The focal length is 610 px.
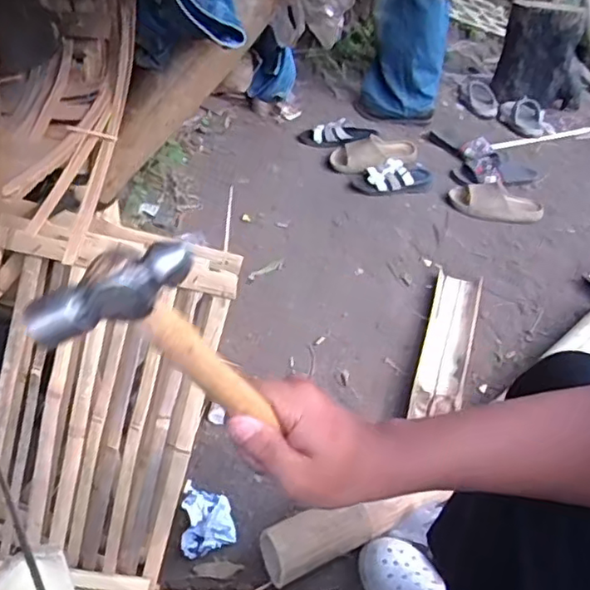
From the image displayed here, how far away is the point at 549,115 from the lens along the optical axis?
7.367 feet

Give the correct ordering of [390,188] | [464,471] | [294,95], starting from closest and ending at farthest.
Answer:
[464,471] < [390,188] < [294,95]

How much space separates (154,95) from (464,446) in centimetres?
56.3

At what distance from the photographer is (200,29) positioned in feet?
2.04

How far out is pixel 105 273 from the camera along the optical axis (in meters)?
0.26

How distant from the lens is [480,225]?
1.68m

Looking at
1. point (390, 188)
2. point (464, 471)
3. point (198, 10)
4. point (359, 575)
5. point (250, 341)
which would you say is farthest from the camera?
point (390, 188)

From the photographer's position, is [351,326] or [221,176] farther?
[221,176]

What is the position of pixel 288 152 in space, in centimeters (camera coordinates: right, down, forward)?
(-1.9, -43.5, 187.7)

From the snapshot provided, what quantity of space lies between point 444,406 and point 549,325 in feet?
1.28

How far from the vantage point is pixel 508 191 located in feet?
5.83

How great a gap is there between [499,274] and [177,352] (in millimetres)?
1374

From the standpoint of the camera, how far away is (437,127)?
211.2 centimetres

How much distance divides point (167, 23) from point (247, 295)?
0.86 metres

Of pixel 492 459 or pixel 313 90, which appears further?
pixel 313 90

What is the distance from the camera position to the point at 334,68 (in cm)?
226.8

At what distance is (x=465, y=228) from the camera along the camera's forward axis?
1667 mm

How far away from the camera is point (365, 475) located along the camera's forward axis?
0.40 metres

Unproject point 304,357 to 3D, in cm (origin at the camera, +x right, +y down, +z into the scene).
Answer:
(2.0, 13.3, 130.1)

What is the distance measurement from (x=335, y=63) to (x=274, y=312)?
50.93 inches

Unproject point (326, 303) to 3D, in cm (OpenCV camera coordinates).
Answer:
(7.2, 2.0, 142.8)

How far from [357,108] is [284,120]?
12.20 inches
